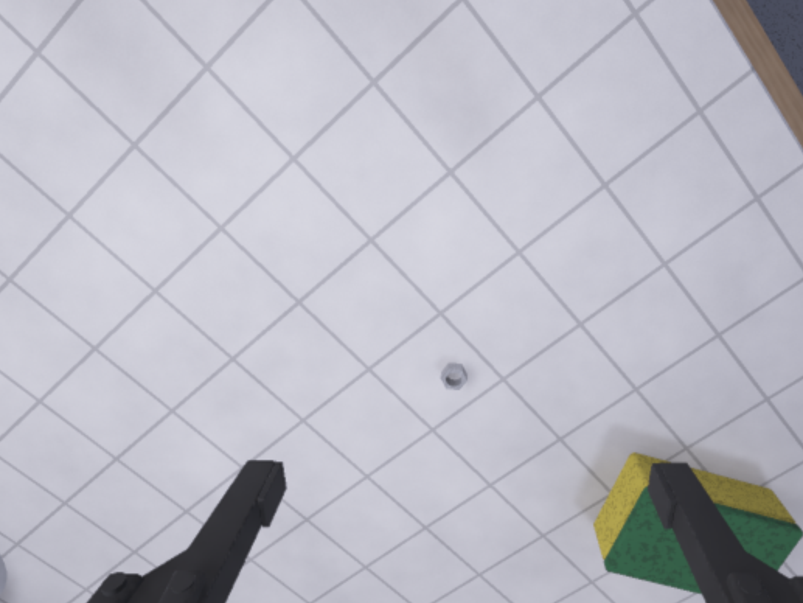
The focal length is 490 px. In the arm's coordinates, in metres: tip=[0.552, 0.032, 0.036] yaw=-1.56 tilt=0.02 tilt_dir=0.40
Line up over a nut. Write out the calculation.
Nut: at (454, 383)
Where the gripper would land: (470, 306)
Gap right in the picture ≈ -0.007 m
Gap up in the picture ≈ -0.045 m
Picture right, in the arm's axes = (cos(yaw), sin(yaw)) = (cos(-1.56), sin(-1.56)) = (0.011, -1.000)
Picture up, in the arm's axes = (-sin(yaw), cos(yaw)) = (1.000, 0.011)
Move = gap right · picture right + gap up · picture up = -0.007 · (0.011, -1.000) + (-0.045) · (1.000, 0.011) = (-0.045, 0.007) m
Target = tip + move = (0.552, 0.032) + (-0.045, 0.007) = (0.507, 0.039) m
Distance to move = √((-0.045)² + 0.007²) = 0.046 m
Already lined up (within 0.02 m)? 0.046 ≥ 0.02, so no
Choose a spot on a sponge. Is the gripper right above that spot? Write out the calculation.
Sponge: at (659, 550)
Where the gripper would land: (470, 306)
Gap right in the picture ≈ 0.108 m
Gap up in the picture ≈ -0.133 m
Picture right, in the arm's axes = (cos(yaw), sin(yaw)) = (cos(-1.56), sin(-1.56)) = (0.011, -1.000)
Picture up, in the arm's axes = (-sin(yaw), cos(yaw)) = (1.000, 0.011)
Move = gap right · picture right + gap up · picture up = 0.108 · (0.011, -1.000) + (-0.133) · (1.000, 0.011) = (-0.132, -0.109) m
Target = tip + move = (0.552, 0.032) + (-0.132, -0.109) = (0.420, -0.077) m
Distance to move = √((-0.132)² + (-0.109)²) = 0.171 m
Lined up (within 0.02 m)? 0.171 ≥ 0.02, so no
